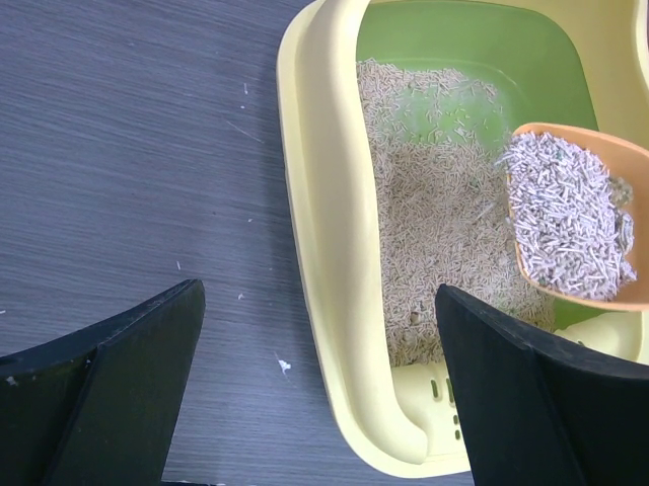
What distance along the pointing axis separates the jaws from the litter box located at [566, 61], in cm? Digits only.
24.8
How far would the fingers have to move in a straight line to touch the small orange slotted scoop, in cm? Digits only.
20.1
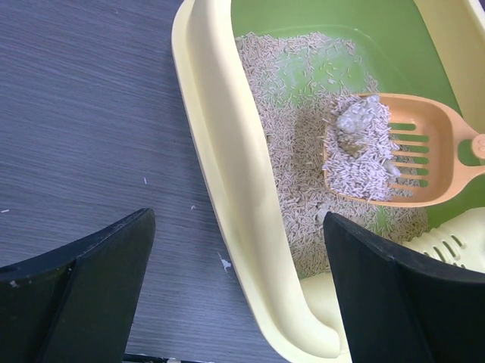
What distance along the pointing axis separates the jaws from the small orange slotted scoop, in cm? Digits only.
12.6
How far would the fingers have to move in a straight line to touch the litter box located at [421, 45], in cm? Digits only.
33.6
